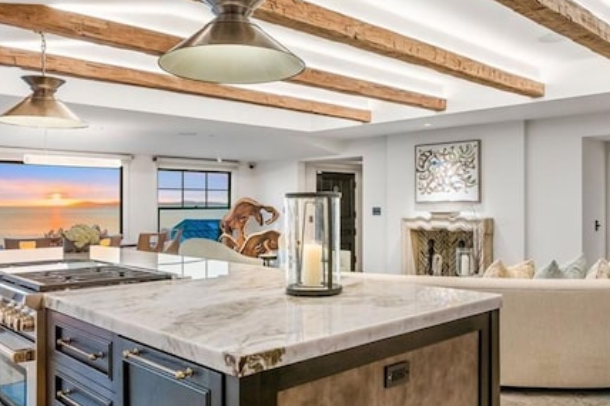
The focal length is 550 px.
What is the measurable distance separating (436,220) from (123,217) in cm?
512

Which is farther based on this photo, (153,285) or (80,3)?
(80,3)

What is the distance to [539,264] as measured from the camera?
20.8ft

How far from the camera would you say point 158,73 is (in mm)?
4993

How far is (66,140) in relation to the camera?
7.82 meters

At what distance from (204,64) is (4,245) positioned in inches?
208

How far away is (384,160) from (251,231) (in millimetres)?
3792

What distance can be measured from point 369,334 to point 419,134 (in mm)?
6318

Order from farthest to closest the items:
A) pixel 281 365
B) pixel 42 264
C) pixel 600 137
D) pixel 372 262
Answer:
pixel 372 262 > pixel 600 137 > pixel 42 264 > pixel 281 365

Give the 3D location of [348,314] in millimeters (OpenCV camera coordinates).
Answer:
(134, 338, 1668)

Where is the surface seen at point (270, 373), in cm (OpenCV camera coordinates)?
(-8, 40, 130)

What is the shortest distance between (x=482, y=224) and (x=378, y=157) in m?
2.17

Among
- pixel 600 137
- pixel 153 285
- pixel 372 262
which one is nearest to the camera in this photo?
pixel 153 285

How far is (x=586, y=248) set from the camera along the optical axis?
6.19 m

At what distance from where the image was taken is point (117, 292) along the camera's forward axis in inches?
84.2

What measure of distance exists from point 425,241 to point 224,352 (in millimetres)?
6581

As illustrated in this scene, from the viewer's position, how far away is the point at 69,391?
2063 millimetres

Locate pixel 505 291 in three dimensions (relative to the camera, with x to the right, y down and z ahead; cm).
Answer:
(130, 58, 351)

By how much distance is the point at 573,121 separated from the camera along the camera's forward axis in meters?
6.09

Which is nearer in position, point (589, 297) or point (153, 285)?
point (153, 285)

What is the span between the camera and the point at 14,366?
2443 millimetres

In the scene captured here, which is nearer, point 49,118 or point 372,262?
point 49,118

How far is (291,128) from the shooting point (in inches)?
287
